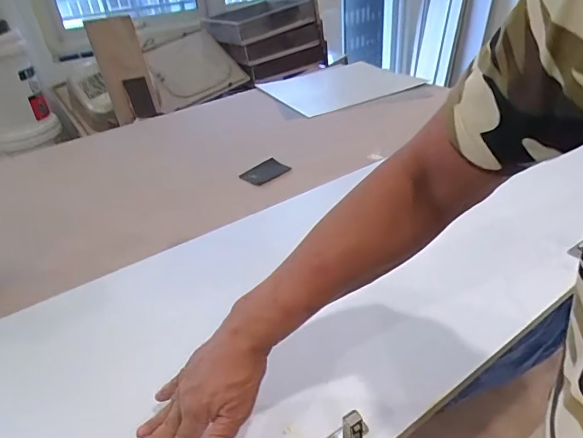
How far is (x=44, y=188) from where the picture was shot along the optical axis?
48.23 inches

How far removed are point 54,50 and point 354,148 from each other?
169.7 cm

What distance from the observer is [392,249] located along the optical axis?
36.9cm

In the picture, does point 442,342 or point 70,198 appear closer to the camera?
point 442,342

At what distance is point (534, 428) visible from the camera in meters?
1.25

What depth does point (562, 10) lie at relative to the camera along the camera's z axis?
8.94 inches

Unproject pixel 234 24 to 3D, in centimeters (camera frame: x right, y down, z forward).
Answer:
(-30.1, -102.0, 218.7)

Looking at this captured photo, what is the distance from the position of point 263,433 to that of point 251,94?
135.4 centimetres

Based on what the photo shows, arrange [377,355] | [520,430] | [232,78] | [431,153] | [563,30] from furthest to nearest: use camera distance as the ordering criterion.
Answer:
[232,78] > [520,430] > [377,355] > [431,153] > [563,30]

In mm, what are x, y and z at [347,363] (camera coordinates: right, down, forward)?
(70, 180, 518)

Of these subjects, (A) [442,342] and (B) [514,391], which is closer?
(A) [442,342]

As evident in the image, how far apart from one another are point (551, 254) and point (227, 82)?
1866 millimetres

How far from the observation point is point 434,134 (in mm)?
343

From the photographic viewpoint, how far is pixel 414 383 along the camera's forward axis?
49.3cm

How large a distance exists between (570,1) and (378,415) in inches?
16.30

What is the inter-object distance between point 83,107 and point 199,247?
1477mm

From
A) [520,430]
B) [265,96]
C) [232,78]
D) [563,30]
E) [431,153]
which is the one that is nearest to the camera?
[563,30]

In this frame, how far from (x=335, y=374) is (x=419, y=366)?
104 millimetres

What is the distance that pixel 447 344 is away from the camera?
0.53m

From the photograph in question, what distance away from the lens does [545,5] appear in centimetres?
24.0

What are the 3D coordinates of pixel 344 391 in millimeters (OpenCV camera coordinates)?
(62, 203, 488)

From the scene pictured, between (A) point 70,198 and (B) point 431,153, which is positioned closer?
(B) point 431,153

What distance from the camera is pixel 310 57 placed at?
2.50 meters
